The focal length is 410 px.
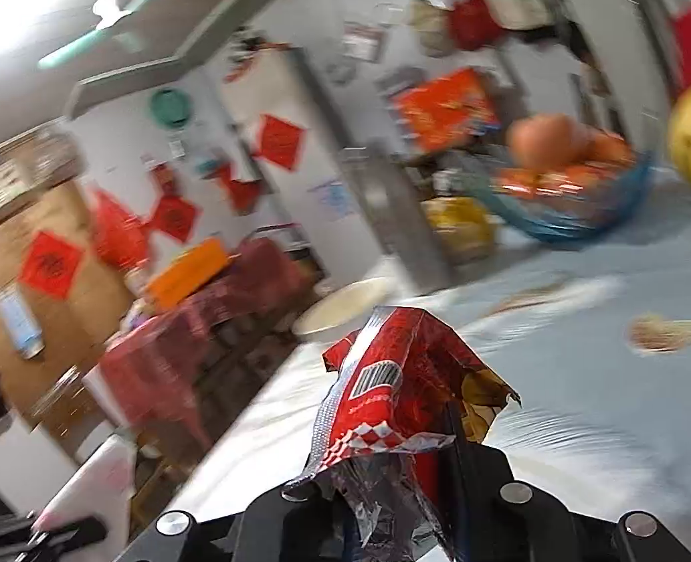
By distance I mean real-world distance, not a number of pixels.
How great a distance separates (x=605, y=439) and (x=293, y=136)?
2580mm

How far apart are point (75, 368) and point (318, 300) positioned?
1.452 m

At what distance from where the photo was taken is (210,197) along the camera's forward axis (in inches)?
117.69

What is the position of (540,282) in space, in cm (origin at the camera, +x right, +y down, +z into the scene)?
(20.2, 0.0, 39.5)

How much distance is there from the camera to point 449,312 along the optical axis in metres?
0.449

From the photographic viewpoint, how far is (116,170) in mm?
2419

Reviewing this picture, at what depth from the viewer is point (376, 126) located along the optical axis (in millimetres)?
2576

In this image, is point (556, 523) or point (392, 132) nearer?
point (556, 523)

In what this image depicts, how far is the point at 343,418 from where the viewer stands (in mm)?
89

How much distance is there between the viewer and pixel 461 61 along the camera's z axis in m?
2.125

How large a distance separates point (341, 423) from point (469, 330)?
32.5 centimetres

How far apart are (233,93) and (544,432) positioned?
286.6 centimetres

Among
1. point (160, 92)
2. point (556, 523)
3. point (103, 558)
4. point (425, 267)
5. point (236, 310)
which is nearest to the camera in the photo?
point (556, 523)

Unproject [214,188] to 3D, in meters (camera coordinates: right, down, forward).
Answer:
(-1.029, -0.719, 3.038)

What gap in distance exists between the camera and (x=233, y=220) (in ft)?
10.201

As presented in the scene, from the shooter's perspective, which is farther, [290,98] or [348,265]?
[348,265]

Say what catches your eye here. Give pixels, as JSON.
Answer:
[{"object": "red wrapper", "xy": [407, 384]}]

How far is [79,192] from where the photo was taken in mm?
2180
